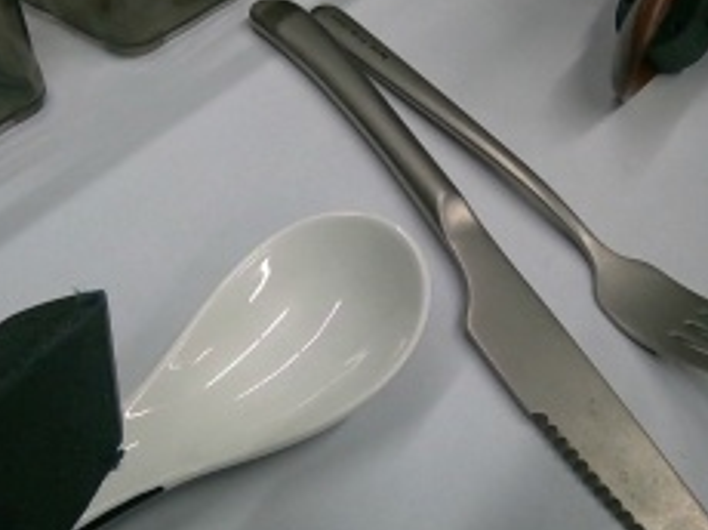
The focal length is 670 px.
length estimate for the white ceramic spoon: 7.4 centimeters
